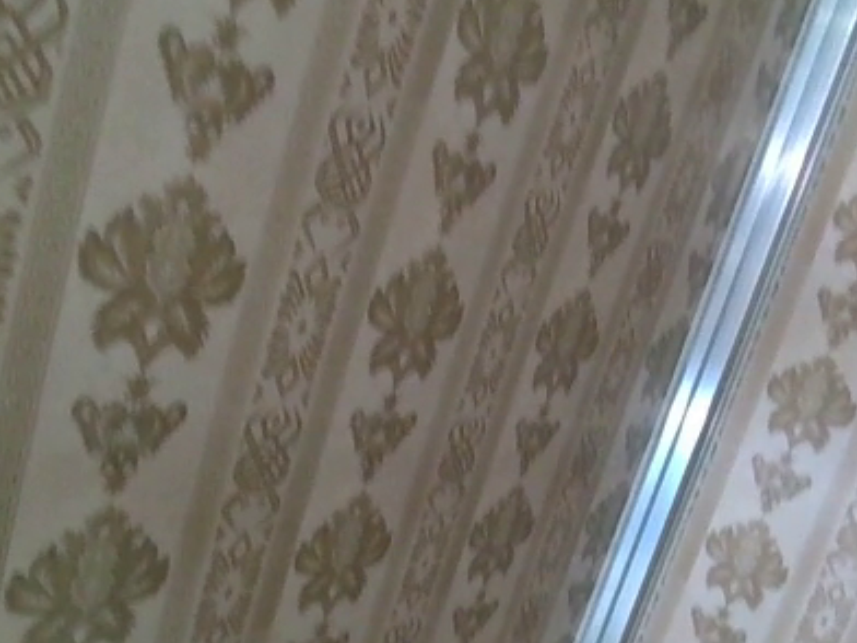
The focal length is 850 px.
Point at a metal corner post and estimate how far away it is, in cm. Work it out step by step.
Pixel: (755, 261)
Opposite edges: (712, 273), (767, 294)
Apparent size = √((767 − 712)² + (294 − 273)²) = 59 px
Real size ≈ 4.4 cm
Depth = focal length × real size ÷ apparent size = 850 × 4.4 ÷ 59 = 63.4 cm
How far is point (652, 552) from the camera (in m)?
0.685
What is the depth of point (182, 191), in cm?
31.1
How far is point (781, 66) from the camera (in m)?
0.609
